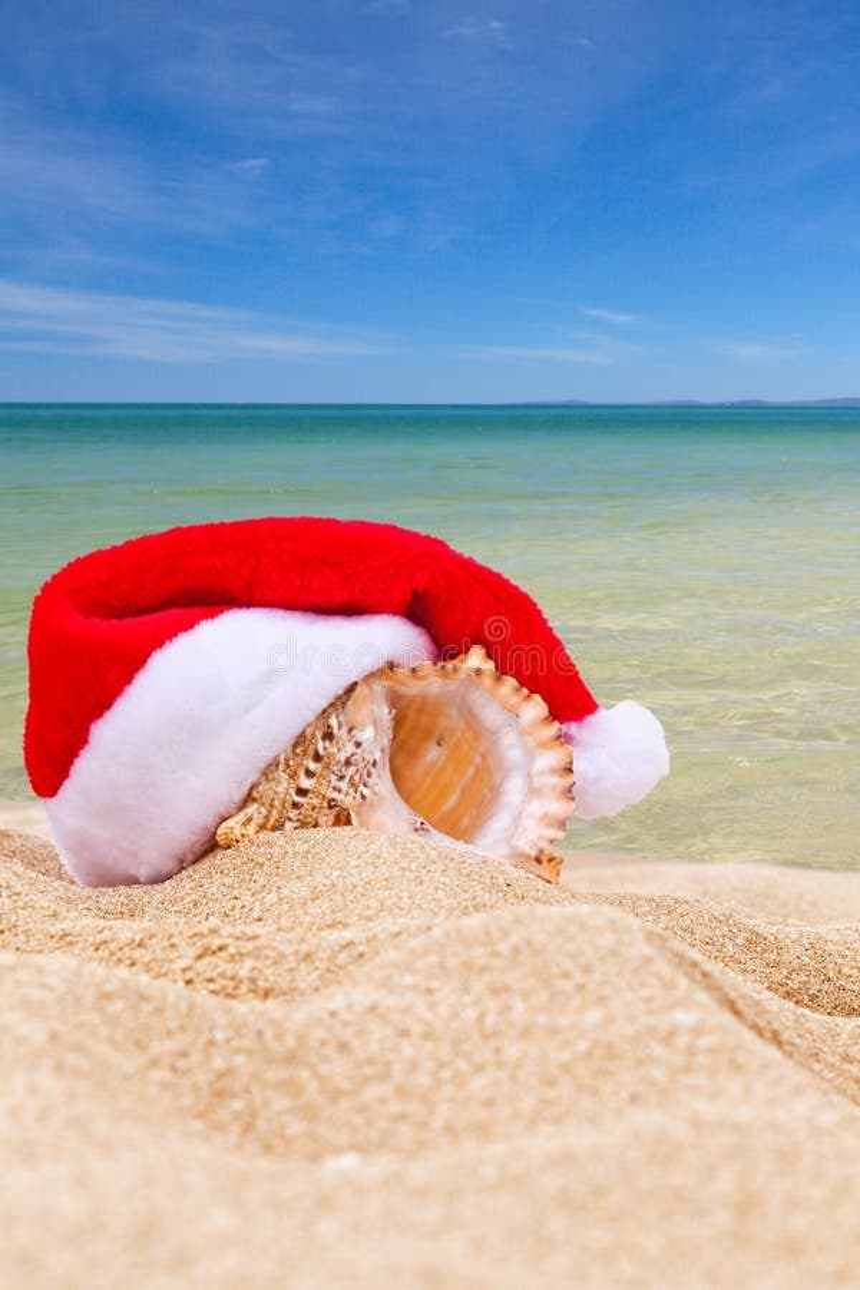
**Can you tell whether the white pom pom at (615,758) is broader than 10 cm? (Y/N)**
N.

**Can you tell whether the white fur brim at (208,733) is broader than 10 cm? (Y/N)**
N.

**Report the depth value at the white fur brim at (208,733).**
The camera is 78.0 cm from the white fur brim at (208,733).

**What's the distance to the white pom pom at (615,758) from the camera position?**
Estimated at 87.4 cm.

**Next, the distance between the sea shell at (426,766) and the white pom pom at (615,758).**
Estimated: 10.0 cm.

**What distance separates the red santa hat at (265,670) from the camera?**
Estimated at 78.4 cm.

